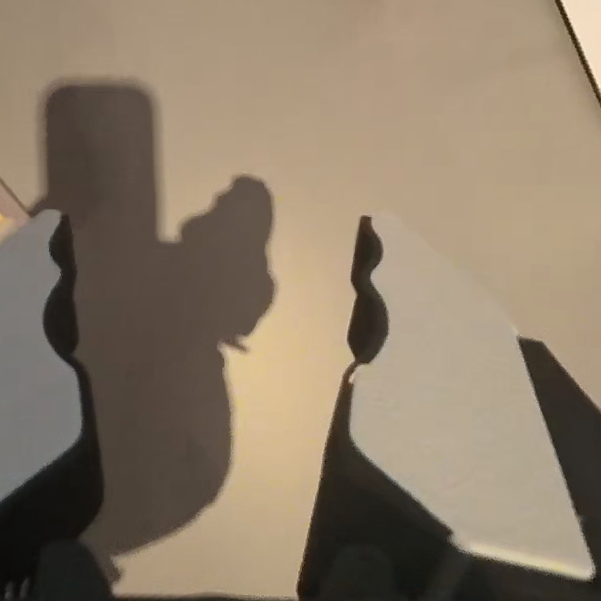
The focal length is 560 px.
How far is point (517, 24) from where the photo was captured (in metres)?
0.28

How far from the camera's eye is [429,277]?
0.355ft

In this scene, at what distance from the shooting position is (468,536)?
0.07 m

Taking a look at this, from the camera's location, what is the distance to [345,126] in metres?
0.26

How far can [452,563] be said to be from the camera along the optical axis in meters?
0.07

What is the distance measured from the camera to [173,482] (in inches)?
10.12

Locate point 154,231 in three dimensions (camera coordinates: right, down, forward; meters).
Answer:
(-0.067, -0.032, 0.246)

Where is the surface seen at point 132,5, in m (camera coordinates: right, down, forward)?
(-0.076, -0.133, 0.236)

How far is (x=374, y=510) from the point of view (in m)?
0.07

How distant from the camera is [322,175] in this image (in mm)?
261

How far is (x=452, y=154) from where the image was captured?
27.4 centimetres

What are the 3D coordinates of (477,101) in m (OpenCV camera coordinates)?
(0.081, -0.095, 0.274)
